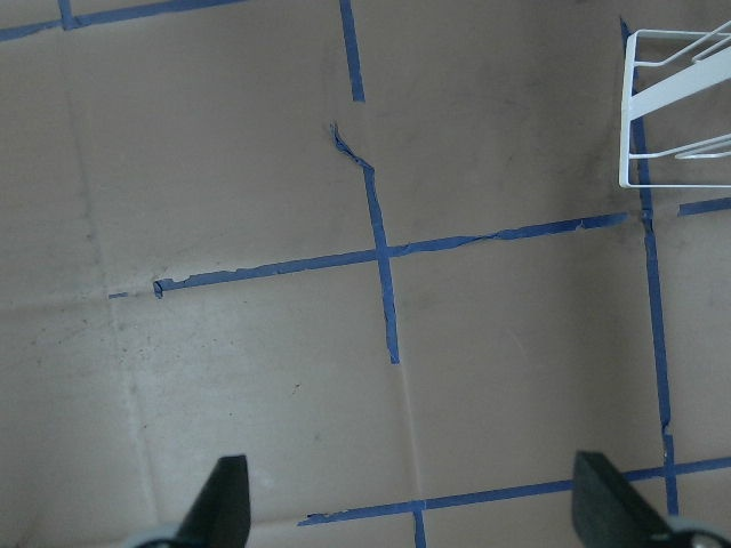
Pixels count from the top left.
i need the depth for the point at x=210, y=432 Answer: Looks like 488 mm.
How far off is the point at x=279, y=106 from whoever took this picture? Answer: 462 mm from the camera.
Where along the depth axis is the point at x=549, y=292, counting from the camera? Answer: Estimated at 476 mm.
